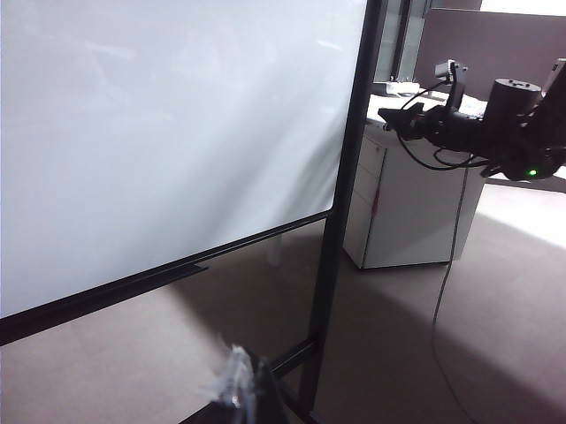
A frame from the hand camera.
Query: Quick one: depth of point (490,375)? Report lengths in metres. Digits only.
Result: 1.38
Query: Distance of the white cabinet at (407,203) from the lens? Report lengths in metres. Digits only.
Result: 1.80
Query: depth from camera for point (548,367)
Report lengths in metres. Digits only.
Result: 1.45
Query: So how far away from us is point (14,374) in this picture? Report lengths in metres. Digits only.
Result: 1.19
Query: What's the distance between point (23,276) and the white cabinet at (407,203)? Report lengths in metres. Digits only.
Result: 1.60
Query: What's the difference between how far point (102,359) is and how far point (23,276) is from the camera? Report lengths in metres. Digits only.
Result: 0.86
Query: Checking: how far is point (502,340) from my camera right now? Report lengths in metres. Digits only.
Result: 1.56
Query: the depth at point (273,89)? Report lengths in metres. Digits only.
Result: 0.56
